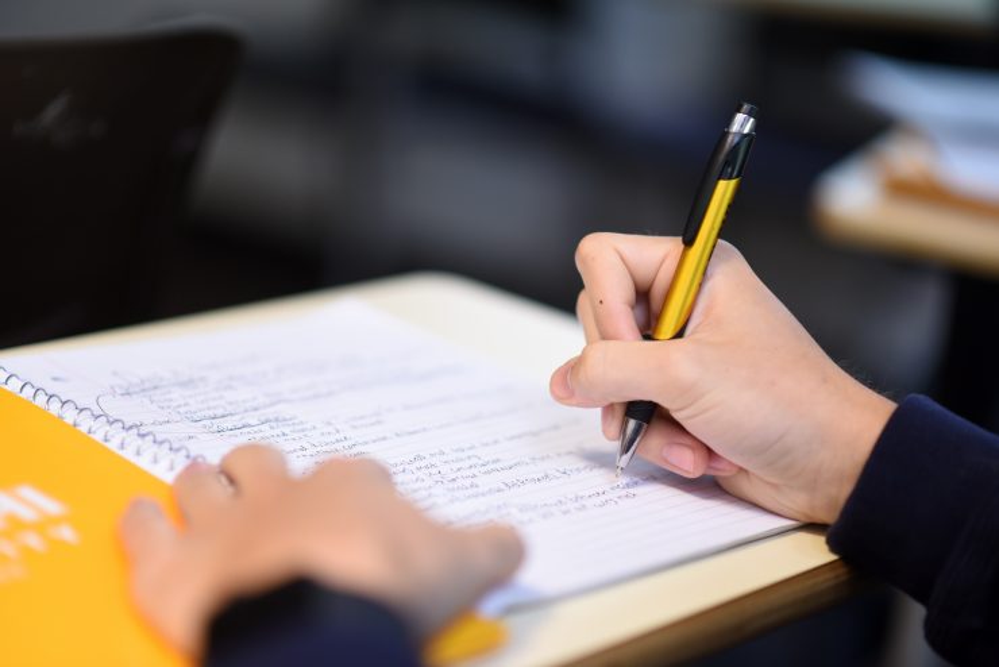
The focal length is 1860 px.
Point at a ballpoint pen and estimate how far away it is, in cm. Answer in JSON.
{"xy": [695, 254], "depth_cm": 62.4}
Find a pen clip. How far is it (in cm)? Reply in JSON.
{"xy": [716, 173], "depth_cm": 62.1}
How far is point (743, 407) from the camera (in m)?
0.605
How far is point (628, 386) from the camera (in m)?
0.608
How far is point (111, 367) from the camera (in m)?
0.669
